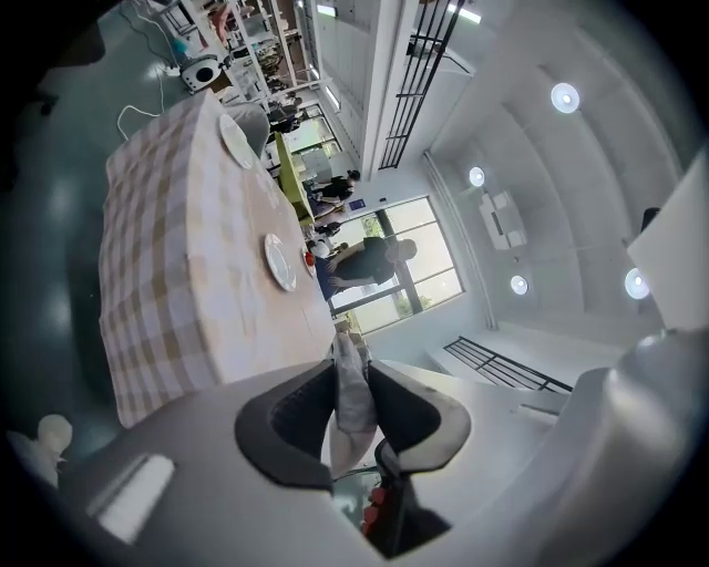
Depth of the spot at (335, 150) from the viewer? (Unit: m)
Answer:
4.09
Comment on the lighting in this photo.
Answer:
The room is brightly lit by round ceiling lights and daylight from large windows, while the corners of the image are dark.
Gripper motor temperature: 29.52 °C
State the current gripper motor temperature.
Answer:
The gripper motor temperature is 29.52 °C.
For this image, is the camera closer to the spot at (465, 206) or not, when compared with the point at pixel (349, 415)?
Answer:
No.
Camera distance of the spot at (422, 408)? (Unit: m)
Answer:
0.06
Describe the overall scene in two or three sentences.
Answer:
A wide-angle view, turned on its side, shows a gripper with dark fingers next to a table covered by a beige and white checked cloth with plates on it. Several people are in the background near large windows, in a big indoor space with a white ceiling. Shelves and other equipment stand further back in the room.
What's the range from the camera to the spot at (267, 248)? (Unit: m)
Answer:
0.32
